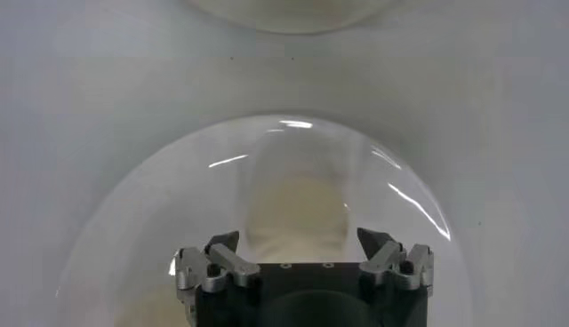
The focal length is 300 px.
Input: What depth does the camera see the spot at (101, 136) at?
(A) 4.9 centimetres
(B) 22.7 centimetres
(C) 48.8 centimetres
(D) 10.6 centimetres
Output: B
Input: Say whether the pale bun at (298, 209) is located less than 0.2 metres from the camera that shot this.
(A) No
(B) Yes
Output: A
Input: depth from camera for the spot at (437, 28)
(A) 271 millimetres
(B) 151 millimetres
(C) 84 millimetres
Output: A
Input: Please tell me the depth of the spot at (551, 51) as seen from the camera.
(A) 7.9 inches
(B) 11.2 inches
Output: B
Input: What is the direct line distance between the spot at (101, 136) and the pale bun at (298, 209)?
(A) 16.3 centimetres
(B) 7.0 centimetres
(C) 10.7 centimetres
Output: A
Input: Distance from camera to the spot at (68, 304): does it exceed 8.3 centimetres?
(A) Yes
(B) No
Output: A
